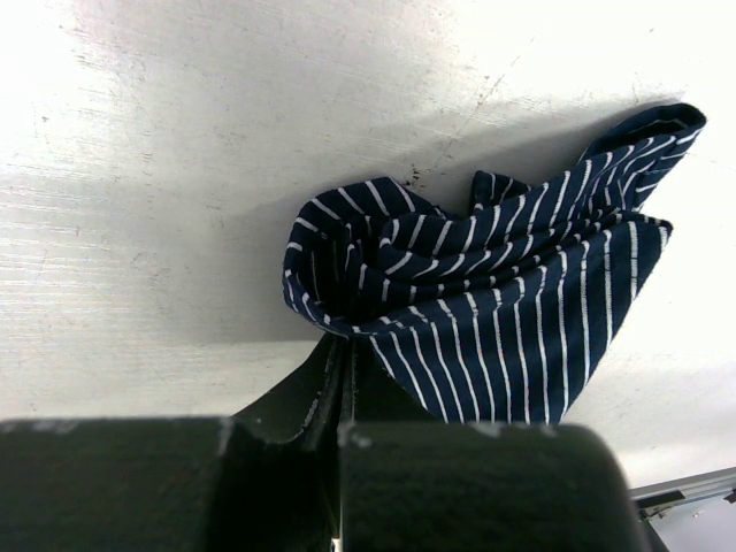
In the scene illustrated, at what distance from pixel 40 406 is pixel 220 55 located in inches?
4.68

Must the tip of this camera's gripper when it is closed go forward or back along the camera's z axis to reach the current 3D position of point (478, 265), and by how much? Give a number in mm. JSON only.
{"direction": "back", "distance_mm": 21}

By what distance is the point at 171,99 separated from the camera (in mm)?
89

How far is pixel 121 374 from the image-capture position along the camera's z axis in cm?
13.7

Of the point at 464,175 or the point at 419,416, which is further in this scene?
the point at 464,175

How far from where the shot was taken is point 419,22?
93 millimetres

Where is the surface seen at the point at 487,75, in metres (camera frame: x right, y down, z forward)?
(0.028, -0.048, 0.105)

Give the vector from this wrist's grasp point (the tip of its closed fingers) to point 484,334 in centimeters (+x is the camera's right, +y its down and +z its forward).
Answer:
(4.5, 0.1, 0.3)

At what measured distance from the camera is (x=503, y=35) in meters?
0.100

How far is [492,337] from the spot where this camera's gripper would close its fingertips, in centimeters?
4.8

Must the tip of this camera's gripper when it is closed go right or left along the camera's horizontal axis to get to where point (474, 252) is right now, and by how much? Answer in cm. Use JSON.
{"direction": "right", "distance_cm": 3.5}

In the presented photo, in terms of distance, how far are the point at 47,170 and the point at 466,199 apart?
0.332 ft

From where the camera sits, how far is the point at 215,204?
108mm

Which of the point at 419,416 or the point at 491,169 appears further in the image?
the point at 491,169

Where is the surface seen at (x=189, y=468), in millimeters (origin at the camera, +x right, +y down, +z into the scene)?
(-12, 13, 32)

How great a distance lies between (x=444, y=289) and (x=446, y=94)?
52 millimetres

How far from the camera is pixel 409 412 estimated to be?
3.14 inches

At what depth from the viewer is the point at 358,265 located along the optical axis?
121 millimetres

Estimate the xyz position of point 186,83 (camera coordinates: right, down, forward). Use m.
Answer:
(-0.035, -0.039, 0.088)

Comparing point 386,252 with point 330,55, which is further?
point 386,252

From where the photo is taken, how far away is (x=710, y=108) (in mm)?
133

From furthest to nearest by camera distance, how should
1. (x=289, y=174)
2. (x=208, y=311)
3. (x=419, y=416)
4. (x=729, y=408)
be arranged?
(x=729, y=408) → (x=208, y=311) → (x=289, y=174) → (x=419, y=416)

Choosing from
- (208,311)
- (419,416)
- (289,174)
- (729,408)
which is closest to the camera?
(419,416)

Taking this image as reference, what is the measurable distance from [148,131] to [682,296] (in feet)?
0.744

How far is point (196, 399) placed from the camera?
0.155 m

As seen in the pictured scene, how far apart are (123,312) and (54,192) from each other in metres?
0.038
